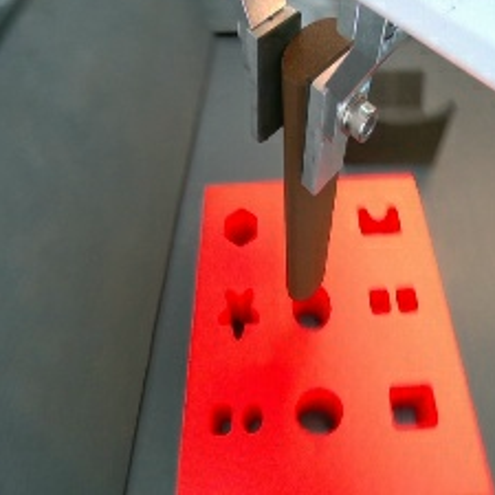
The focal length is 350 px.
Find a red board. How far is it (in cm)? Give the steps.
Pixel: (449, 328)
Opposite edges: (192, 334), (454, 334)
Size in pixels = 454 - 192 = 262 px
Physical size ≈ 22.8 cm
Distance = focal length · physical size / size in pixels = 350 · 22.8 / 262 = 30.5 cm
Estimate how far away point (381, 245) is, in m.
0.338
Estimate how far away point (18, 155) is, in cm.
30.5
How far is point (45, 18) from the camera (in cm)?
36.1
